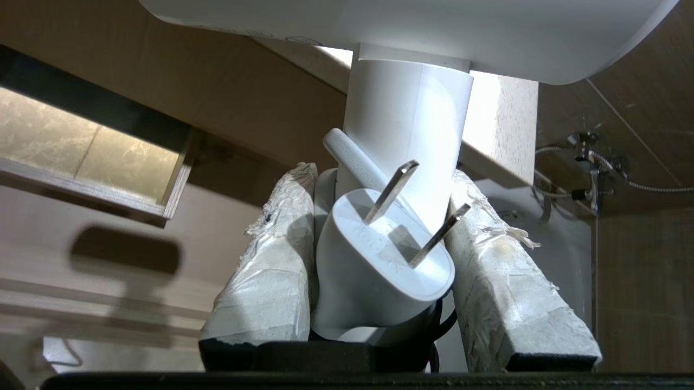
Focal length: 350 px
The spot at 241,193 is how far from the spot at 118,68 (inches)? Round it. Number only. 15
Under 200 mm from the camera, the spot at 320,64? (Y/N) N
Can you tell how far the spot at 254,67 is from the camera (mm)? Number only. 378
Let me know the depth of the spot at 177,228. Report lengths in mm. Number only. 701
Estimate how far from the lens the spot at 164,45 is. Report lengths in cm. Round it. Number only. 38
